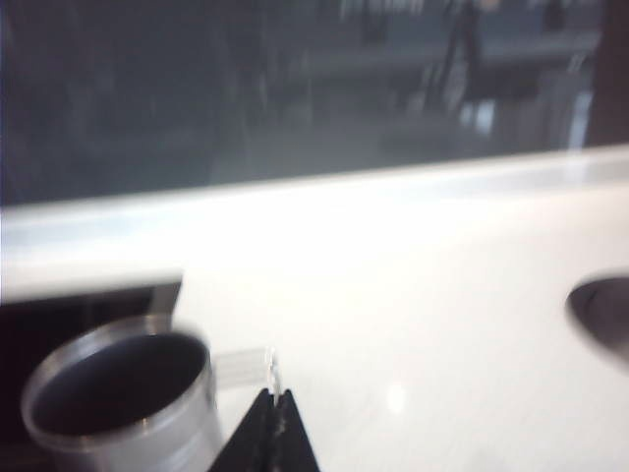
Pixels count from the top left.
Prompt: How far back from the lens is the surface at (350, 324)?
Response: 39.8 centimetres

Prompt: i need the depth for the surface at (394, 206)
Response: 61.1 centimetres

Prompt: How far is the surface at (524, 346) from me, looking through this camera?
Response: 35.8 centimetres

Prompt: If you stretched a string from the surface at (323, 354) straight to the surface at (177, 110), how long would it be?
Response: 35.3 centimetres

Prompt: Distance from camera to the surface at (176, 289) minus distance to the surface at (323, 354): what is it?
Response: 11.5 centimetres

